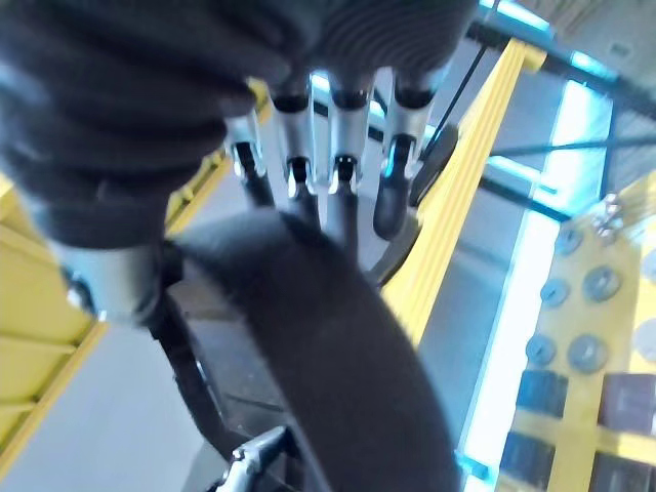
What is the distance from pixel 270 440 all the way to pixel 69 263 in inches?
4.73

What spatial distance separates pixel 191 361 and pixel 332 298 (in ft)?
0.582

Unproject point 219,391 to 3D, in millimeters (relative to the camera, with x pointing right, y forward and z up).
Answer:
(-52, 180, -72)

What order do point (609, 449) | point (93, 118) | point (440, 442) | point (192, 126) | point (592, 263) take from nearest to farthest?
point (93, 118), point (192, 126), point (440, 442), point (609, 449), point (592, 263)

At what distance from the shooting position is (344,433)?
0.371 ft

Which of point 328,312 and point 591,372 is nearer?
point 328,312

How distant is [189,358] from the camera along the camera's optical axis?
0.831 ft

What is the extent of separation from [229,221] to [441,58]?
0.321ft

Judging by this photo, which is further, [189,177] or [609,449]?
[609,449]

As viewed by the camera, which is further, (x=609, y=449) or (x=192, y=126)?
(x=609, y=449)

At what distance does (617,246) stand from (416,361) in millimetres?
789

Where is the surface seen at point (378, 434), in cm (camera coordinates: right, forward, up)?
(2.3, 11.5, -6.1)

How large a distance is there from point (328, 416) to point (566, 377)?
69.8cm

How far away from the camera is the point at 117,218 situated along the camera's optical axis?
95 mm

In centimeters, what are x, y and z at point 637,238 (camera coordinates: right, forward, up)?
(61.2, 60.3, 4.4)

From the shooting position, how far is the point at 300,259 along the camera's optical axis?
130 millimetres

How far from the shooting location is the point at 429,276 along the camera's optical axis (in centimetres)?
42.4

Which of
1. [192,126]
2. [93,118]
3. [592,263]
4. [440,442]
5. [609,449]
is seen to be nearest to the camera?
[93,118]

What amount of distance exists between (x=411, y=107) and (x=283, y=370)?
0.400 ft

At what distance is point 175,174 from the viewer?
9.5 centimetres

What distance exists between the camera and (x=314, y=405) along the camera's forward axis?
11.3 centimetres

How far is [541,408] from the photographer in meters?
0.625

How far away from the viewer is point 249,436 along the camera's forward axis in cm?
18.2
